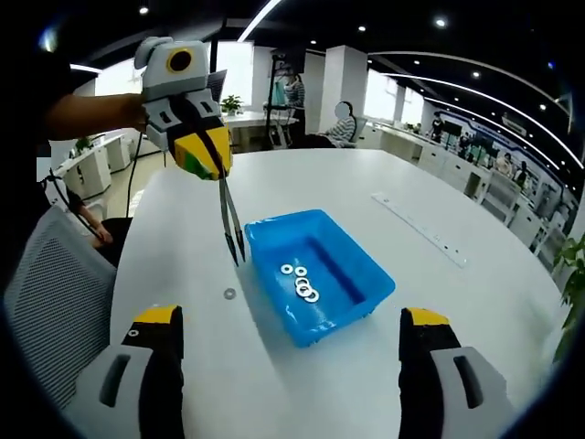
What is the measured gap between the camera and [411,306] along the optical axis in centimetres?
21.2

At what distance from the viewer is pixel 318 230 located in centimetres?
30.1

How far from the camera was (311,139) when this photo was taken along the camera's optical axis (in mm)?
2111

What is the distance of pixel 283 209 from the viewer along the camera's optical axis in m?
0.386

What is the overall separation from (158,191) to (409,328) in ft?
1.856

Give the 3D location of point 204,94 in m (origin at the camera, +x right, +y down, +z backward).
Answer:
(-0.100, -0.144, -0.164)

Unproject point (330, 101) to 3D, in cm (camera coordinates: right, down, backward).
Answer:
(81.3, -271.1, -364.4)

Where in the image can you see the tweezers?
[227, 217]

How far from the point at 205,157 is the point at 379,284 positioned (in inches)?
8.51

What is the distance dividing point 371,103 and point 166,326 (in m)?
5.461

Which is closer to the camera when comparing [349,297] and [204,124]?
[204,124]

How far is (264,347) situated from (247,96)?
14.695ft

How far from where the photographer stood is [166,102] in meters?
0.138

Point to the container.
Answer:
(340,315)

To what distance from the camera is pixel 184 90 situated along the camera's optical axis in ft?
0.483

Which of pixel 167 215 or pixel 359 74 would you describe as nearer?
pixel 167 215

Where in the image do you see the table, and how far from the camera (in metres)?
(302,183), 0.500 metres

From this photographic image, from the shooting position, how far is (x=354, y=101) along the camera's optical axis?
358.6 centimetres

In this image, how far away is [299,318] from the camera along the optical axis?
199 mm

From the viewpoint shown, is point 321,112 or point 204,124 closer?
point 204,124
